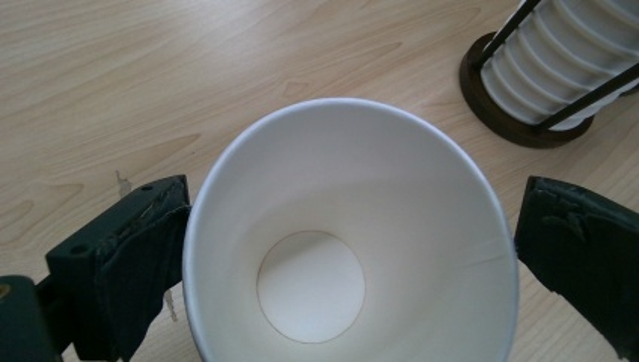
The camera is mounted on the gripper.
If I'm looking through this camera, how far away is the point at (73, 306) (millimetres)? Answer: 58 millimetres
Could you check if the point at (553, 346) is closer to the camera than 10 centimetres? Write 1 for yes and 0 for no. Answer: 0
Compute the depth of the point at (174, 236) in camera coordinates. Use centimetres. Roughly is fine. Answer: 8 centimetres
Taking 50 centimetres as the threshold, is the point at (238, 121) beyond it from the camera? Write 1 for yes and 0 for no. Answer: 0
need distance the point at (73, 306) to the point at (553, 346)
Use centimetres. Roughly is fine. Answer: 23 centimetres
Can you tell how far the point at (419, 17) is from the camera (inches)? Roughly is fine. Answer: 11 inches
